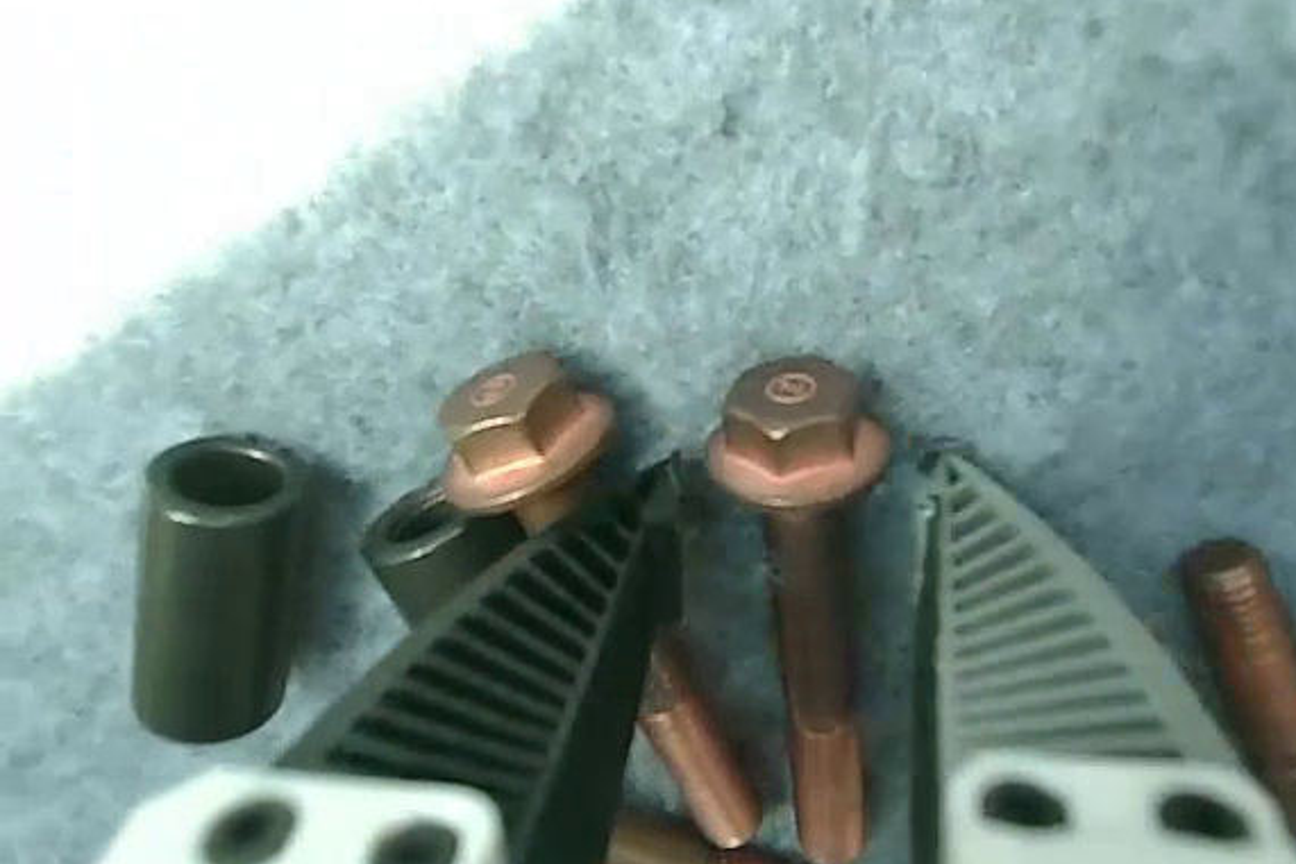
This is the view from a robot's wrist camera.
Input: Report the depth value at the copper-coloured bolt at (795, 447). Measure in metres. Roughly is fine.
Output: Close to 0.11m.
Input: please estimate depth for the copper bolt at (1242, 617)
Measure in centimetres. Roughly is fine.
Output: The copper bolt at (1242, 617) sits about 12cm away.
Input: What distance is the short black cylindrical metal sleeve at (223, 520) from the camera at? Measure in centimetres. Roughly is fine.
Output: 11cm from the camera.
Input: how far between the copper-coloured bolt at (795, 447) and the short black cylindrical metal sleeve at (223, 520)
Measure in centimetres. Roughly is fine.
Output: My estimate is 6cm.
